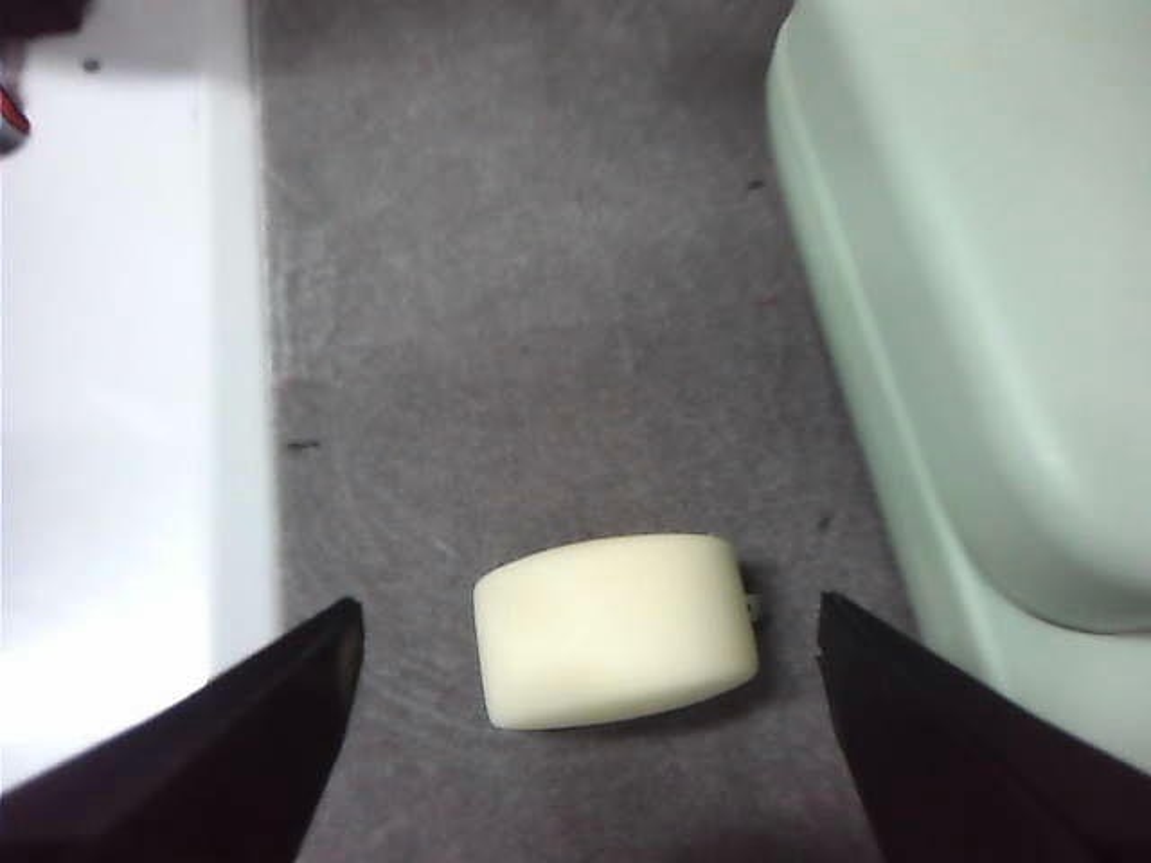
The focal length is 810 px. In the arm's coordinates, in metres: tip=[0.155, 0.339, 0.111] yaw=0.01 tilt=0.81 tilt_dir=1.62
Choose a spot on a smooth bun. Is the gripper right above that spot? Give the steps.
Smooth bun: pixel (615, 630)
Where the gripper would land: (599, 669)
Offset right in the image ≈ 0.003 m
Offset up in the image ≈ 0.008 m
Image right, in the arm's axes = (cos(yaw), sin(yaw)) = (cos(0.01), sin(0.01)) = (1.000, 0.010)
Image up, in the arm's axes = (-sin(yaw), cos(yaw)) = (-0.010, 1.000)
Move = offset right × image right + offset up × image up = 0.003 × (1.000, 0.010) + 0.008 × (-0.010, 1.000) = (0.003, 0.008) m
Target = tip + move = (0.155, 0.339) + (0.003, 0.008) = (0.158, 0.347) m
Length of the move = √(0.003² + 0.008²) = 0.009 m
Lined up (within 0.02 m)? 0.009 < 0.02, so yes
